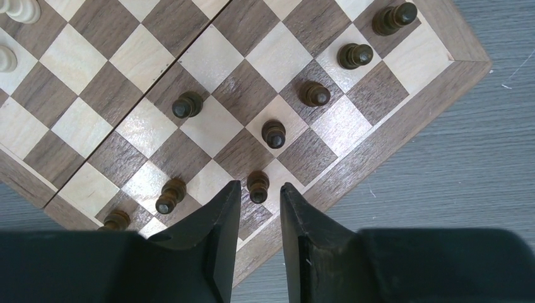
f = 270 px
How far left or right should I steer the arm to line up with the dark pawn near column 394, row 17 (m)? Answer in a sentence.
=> Lining my fingers up with the dark pawn near column 394, row 17 takes a sideways move of 0.072 metres to the right.
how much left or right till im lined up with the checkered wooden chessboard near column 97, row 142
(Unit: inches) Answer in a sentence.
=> The lateral offset of the checkered wooden chessboard near column 97, row 142 from the gripper fingertips is 4.2 inches to the left.
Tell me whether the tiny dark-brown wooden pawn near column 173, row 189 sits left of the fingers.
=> Yes
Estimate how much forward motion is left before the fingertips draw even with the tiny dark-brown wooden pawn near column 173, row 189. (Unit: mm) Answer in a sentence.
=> To be level with the tiny dark-brown wooden pawn near column 173, row 189, the gripper must still advance 15 millimetres.
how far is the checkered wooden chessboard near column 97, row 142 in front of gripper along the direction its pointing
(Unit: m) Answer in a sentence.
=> For the fingertips to be even with the checkered wooden chessboard near column 97, row 142, the arm must advance 0.039 metres.
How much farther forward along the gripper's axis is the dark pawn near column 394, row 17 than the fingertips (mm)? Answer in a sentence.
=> Depth-wise, along the approach, the dark pawn near column 394, row 17 lies in front of the fingers by 65 millimetres.
